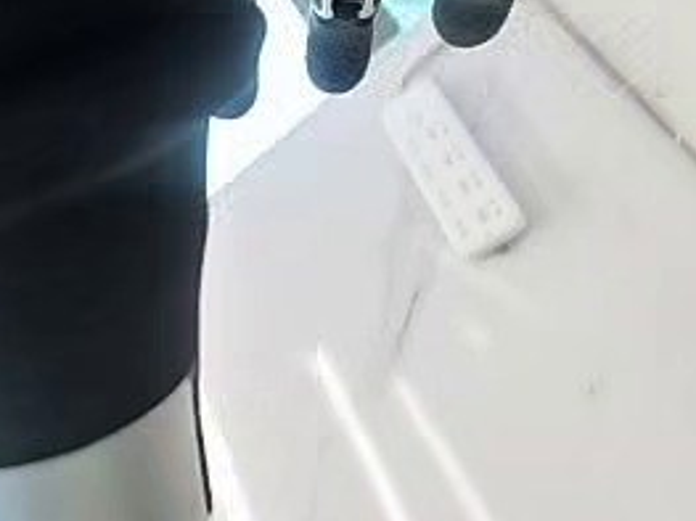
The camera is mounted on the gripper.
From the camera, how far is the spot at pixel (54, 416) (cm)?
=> 5.7
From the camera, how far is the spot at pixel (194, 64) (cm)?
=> 5.5
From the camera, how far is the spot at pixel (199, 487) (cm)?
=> 6.9
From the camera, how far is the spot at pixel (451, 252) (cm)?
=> 67.1
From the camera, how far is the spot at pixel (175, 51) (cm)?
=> 5.4
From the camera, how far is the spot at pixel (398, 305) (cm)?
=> 67.6
